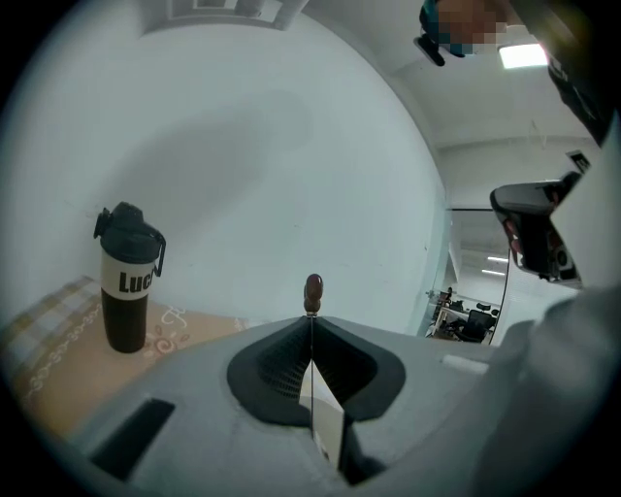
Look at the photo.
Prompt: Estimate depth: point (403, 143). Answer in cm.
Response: around 85.7 centimetres

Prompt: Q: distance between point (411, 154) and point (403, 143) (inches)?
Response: around 6.2 inches

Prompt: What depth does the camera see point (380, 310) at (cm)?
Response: around 81.6 centimetres

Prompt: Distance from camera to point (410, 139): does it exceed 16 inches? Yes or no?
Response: yes

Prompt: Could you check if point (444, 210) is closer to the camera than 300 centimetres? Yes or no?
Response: yes

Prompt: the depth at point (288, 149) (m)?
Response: around 0.435 metres

